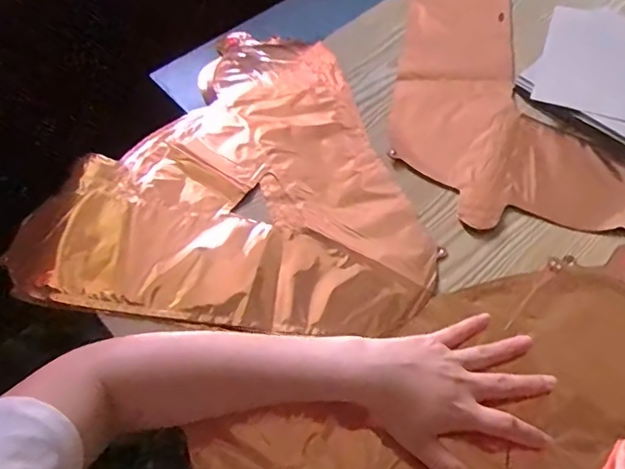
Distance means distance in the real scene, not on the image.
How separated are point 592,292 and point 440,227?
144 mm

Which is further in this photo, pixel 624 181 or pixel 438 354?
pixel 624 181

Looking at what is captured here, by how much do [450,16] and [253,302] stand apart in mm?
456

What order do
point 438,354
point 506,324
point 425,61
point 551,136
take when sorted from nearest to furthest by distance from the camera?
point 438,354
point 506,324
point 551,136
point 425,61

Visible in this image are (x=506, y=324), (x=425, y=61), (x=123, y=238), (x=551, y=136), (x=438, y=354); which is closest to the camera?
(x=438, y=354)

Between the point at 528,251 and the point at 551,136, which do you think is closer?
the point at 528,251

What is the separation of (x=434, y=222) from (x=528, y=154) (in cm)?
13.7

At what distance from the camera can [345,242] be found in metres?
0.524

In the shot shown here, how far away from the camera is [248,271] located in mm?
502

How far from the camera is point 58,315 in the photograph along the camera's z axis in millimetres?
556

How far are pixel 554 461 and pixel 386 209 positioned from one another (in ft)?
0.846

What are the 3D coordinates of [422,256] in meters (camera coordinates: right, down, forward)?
(0.102, 0.021, 0.515)

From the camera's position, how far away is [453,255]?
1.706ft

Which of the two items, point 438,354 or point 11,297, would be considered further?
point 11,297

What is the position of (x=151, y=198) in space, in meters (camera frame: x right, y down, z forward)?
(-0.164, -0.036, 0.556)

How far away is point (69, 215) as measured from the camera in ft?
1.800

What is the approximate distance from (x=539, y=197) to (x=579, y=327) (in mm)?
136

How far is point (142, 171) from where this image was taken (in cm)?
56.8

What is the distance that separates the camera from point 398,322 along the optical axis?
0.490 m

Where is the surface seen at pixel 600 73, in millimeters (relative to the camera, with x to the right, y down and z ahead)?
(314, -175, 607)

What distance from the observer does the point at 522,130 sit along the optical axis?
0.601 metres

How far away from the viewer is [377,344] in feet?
1.390

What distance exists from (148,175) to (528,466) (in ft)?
1.420
